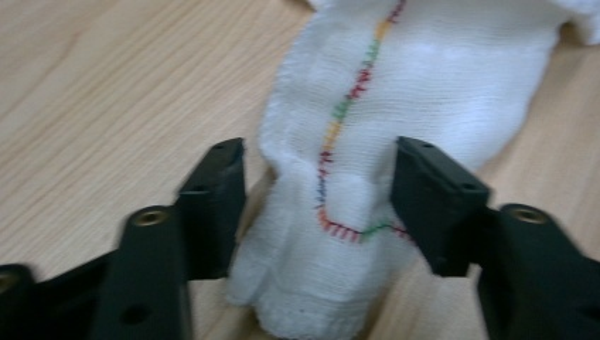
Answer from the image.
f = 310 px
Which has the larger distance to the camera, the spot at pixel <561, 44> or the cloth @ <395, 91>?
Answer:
the spot at pixel <561, 44>
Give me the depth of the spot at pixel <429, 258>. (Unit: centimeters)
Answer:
~7.8 cm
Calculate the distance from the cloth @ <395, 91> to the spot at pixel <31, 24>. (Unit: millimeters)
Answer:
~164 mm
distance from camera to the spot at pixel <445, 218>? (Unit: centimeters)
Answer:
~7.2 cm
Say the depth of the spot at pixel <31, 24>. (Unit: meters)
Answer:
~0.139 m
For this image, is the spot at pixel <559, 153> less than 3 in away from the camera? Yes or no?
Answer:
no
